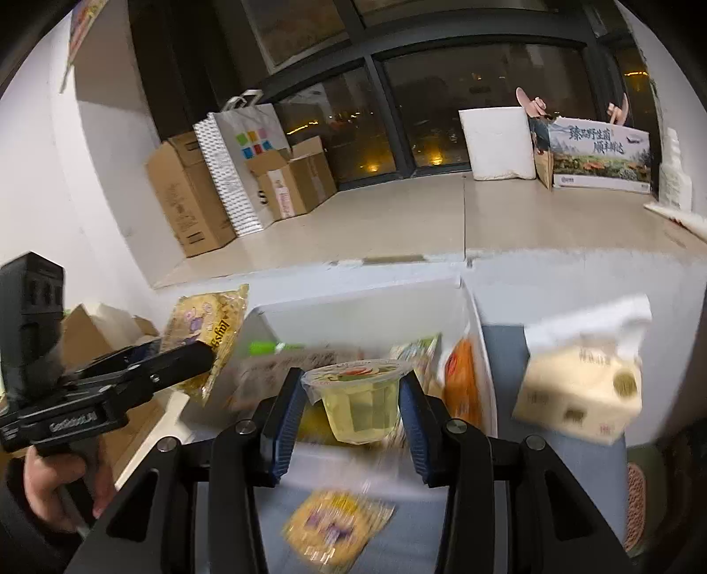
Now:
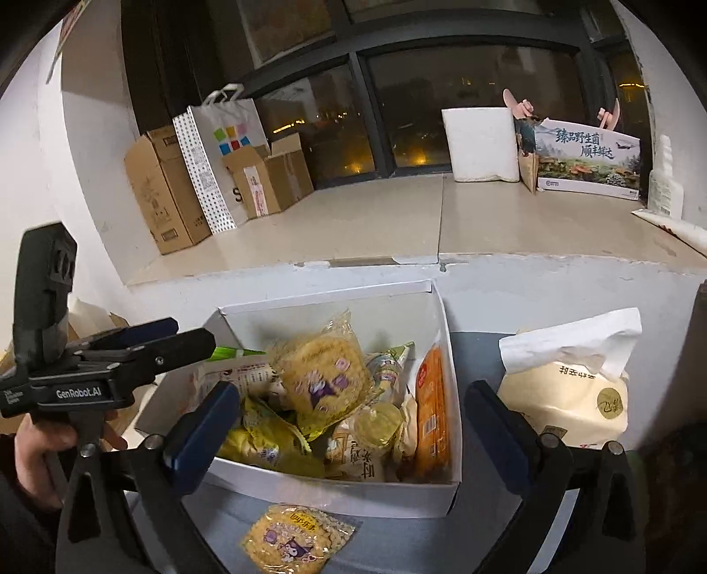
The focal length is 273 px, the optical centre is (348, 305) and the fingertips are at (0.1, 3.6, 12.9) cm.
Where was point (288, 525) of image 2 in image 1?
[329, 511]
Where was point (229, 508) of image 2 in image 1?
[271, 499]
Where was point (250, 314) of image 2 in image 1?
[286, 312]
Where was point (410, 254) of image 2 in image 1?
[439, 252]
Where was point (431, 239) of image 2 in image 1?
[457, 237]
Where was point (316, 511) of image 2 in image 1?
[356, 496]
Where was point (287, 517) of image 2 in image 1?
[328, 503]
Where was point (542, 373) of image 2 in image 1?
[563, 356]
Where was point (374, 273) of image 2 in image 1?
[405, 270]
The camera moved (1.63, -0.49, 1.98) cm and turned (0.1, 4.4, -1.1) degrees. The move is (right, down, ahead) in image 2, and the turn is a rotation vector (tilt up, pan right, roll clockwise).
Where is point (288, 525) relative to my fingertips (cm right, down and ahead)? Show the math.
In image 1: (329, 511)
Lens distortion: too large to triangulate
Estimated depth ~ 18.2 cm
Right of the camera ~ -5.4 cm
Down from the camera ~ 19.9 cm
From the fingertips = (right, down, depth) - fingertips = (-5.4, 19.9, 18.2) - (0.1, 3.6, 12.9) = (-5.5, 16.3, 5.3) cm
Between the fingers? no
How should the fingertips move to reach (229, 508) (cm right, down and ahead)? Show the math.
In image 1: (271, 499)
Lens distortion: too large to triangulate
Estimated depth ~ 21.7 cm
Right of the camera ~ -13.2 cm
Down from the camera ~ 22.4 cm
From the fingertips = (right, down, depth) - fingertips = (-13.2, 22.4, 21.7) - (0.1, 3.6, 12.9) = (-13.3, 18.8, 8.8) cm
Between the fingers? no
